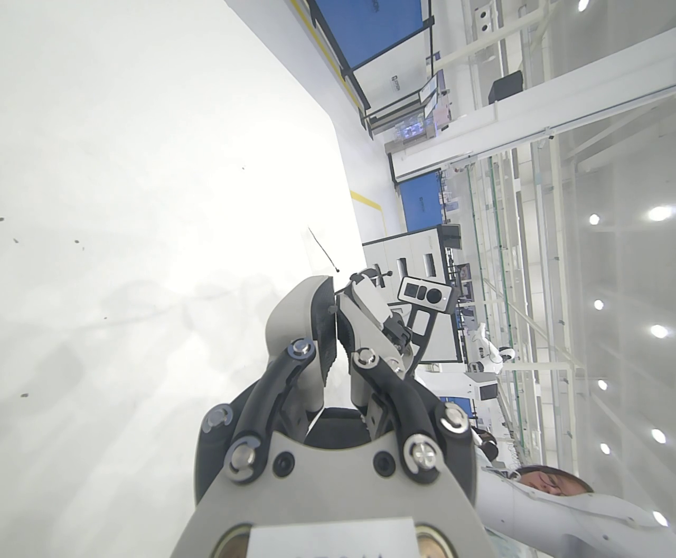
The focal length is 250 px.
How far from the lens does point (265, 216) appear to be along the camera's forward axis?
324 mm

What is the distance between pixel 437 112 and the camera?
138.01 inches

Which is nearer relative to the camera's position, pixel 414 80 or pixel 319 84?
pixel 319 84

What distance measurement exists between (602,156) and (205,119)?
488.0 centimetres

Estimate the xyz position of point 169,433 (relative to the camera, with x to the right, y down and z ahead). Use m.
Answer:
(-0.128, 0.106, 0.181)

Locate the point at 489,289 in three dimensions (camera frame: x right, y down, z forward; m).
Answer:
(3.058, -0.131, 4.675)

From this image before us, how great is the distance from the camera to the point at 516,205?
13.736 ft

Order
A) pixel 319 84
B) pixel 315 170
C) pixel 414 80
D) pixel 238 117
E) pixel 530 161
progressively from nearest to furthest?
1. pixel 238 117
2. pixel 315 170
3. pixel 319 84
4. pixel 414 80
5. pixel 530 161

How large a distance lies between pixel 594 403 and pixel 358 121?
5550 millimetres

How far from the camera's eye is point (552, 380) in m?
4.255

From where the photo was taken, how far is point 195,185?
0.766 ft

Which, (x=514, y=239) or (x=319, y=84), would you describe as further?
(x=514, y=239)

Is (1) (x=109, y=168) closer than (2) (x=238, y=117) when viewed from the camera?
Yes

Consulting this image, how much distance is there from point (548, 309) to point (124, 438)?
5.671m

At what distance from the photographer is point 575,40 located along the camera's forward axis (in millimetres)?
2638

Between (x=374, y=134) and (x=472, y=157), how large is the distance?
1439 millimetres

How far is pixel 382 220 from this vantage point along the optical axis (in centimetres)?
314.8

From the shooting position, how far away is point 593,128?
3.060 m

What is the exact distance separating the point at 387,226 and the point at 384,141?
1561mm

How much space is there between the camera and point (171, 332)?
0.193 metres

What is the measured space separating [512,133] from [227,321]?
4.196 metres

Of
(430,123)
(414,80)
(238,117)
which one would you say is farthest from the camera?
(430,123)

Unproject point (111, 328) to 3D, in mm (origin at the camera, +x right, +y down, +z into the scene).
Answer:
(-152, 22, 159)
